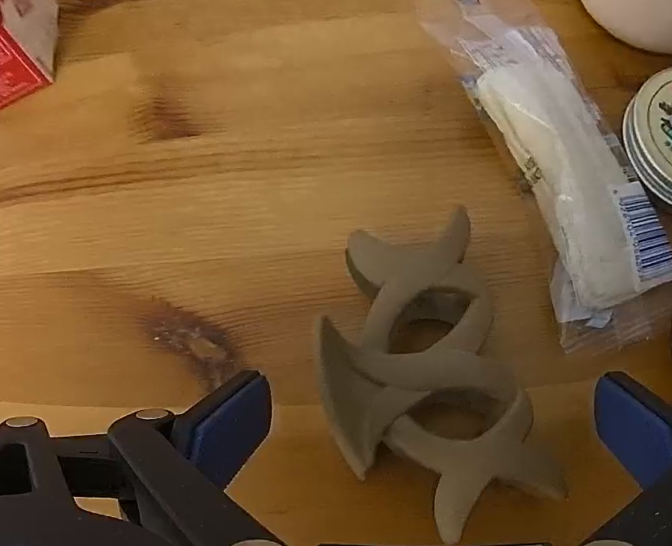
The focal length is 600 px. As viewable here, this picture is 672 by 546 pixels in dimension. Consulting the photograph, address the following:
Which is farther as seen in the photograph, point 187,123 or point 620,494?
point 187,123

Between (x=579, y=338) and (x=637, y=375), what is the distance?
0.071 ft

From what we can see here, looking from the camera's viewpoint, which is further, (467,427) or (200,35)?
(200,35)

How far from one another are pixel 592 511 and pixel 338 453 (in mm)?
76

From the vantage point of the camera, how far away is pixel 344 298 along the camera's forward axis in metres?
0.186

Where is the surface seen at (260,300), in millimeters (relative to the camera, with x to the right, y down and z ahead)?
(-24, 9, 191)

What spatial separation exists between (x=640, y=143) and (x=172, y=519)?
0.165 meters

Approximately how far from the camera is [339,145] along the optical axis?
204mm

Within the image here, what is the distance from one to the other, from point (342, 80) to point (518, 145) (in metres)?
0.072

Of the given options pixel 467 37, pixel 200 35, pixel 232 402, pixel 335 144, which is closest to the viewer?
pixel 232 402

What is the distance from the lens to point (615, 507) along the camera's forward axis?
152mm

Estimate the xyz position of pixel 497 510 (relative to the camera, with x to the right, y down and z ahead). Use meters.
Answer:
(0.044, 0.069, 0.159)

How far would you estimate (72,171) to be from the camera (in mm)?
221

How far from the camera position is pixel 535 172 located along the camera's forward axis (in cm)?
17.2

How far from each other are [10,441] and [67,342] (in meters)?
0.117

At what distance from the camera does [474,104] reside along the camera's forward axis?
19.7cm

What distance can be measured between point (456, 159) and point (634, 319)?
7.8 cm

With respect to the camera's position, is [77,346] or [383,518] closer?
[383,518]

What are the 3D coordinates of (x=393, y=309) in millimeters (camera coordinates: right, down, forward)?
(15, 9, 154)

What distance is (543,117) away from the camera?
0.554ft

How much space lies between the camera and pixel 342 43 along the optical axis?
8.56 inches

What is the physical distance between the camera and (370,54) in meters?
0.214

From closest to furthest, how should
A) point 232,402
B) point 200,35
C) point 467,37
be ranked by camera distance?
1. point 232,402
2. point 467,37
3. point 200,35
